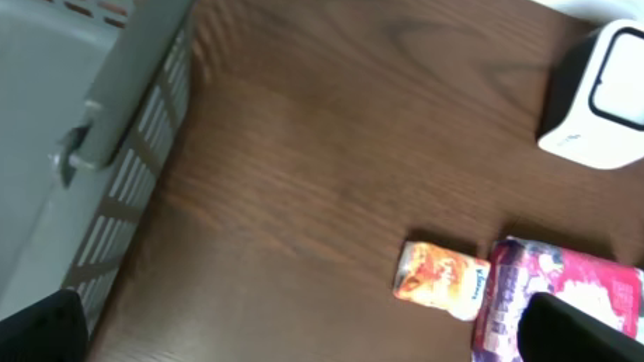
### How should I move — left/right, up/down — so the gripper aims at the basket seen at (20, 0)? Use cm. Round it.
Jog 25 centimeters to the left and 2 centimeters up.

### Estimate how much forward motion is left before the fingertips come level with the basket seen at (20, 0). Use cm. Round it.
The basket seen at (20, 0): 35 centimeters.

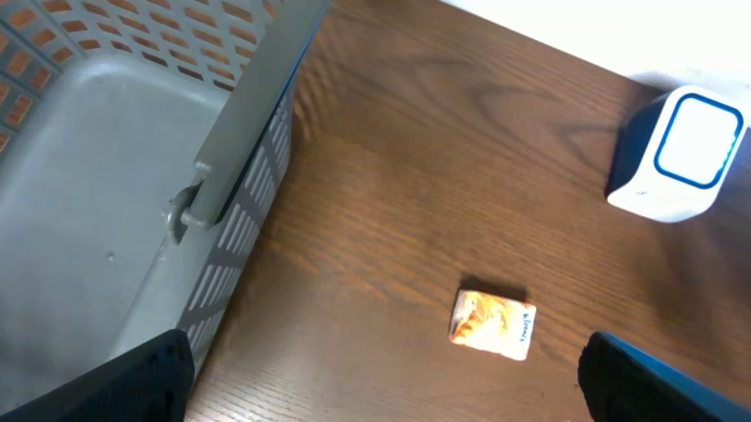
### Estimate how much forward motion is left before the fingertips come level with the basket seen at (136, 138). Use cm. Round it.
The basket seen at (136, 138): 32 centimeters.

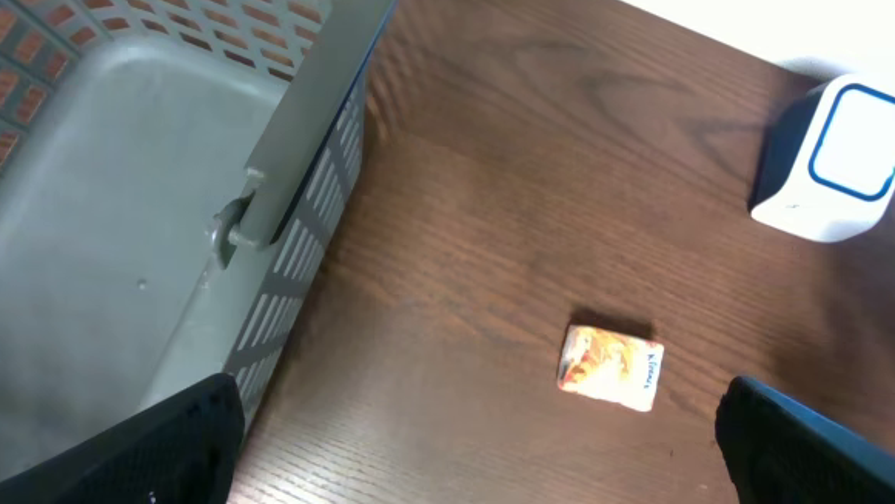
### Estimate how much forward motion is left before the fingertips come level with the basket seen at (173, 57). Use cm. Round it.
The basket seen at (173, 57): 36 centimeters.

